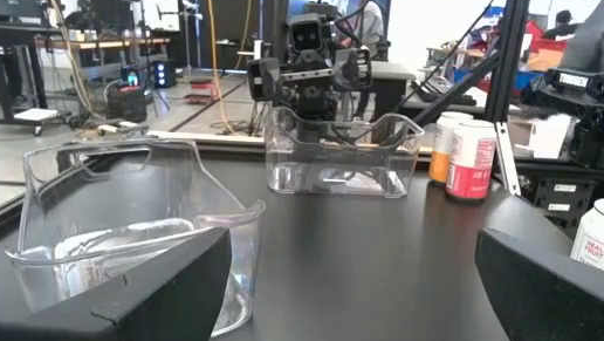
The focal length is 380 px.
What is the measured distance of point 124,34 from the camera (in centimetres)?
417.4

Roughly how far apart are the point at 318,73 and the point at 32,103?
474.8cm

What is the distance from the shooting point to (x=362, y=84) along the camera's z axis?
565 millimetres

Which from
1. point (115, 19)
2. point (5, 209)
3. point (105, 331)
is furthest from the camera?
point (115, 19)

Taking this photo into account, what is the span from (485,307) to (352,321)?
0.446 feet

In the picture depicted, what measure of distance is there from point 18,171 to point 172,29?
2.238 m

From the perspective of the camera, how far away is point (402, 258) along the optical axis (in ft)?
1.463

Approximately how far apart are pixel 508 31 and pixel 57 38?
452.7 cm

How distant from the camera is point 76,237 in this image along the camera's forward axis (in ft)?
1.541

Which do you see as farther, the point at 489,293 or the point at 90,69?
the point at 90,69

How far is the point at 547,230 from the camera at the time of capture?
0.519 metres

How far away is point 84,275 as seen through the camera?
254 millimetres

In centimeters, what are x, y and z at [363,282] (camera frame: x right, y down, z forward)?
(6.6, 12.0, 39.8)

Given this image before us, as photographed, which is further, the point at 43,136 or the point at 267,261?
the point at 43,136

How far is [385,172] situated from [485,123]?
18.1cm

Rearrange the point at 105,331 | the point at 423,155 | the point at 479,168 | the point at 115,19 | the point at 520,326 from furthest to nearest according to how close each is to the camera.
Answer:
1. the point at 115,19
2. the point at 423,155
3. the point at 479,168
4. the point at 520,326
5. the point at 105,331

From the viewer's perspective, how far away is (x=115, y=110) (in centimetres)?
434.1

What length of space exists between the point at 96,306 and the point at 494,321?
0.373 meters

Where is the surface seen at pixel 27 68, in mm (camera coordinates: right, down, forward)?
(-2843, -1056, 4122)

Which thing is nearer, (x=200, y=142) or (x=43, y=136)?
(x=200, y=142)

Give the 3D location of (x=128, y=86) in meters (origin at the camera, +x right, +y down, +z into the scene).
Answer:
(-1.930, -0.939, 4.370)

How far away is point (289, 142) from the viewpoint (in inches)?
24.04

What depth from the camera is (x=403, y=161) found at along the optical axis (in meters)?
0.625
